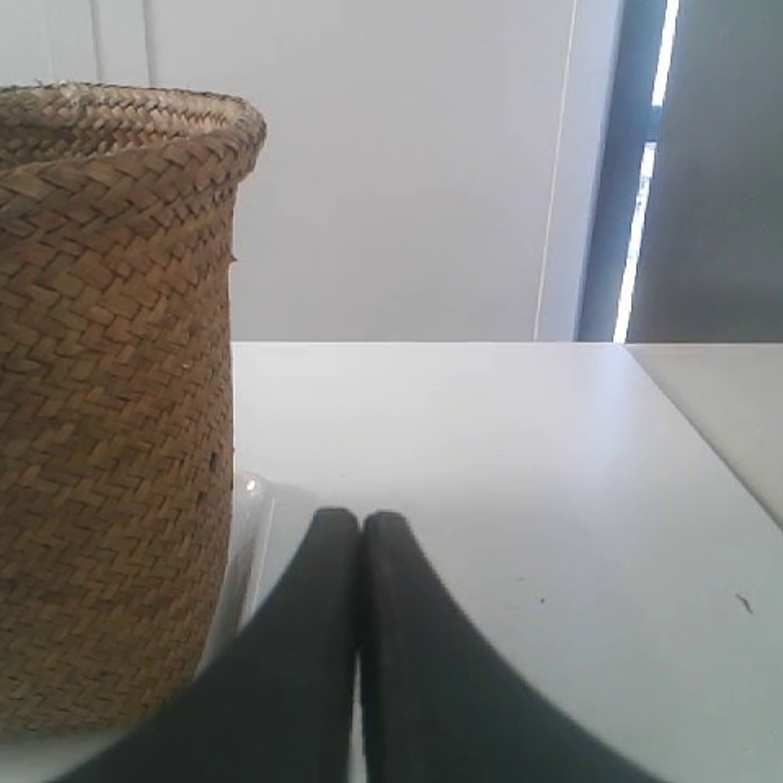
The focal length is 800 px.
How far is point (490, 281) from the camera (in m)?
1.083
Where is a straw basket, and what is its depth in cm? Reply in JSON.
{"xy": [30, 408], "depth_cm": 25.0}
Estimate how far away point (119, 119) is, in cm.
39.9
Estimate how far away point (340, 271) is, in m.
1.101
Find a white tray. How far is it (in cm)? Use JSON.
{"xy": [253, 529], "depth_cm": 47.3}
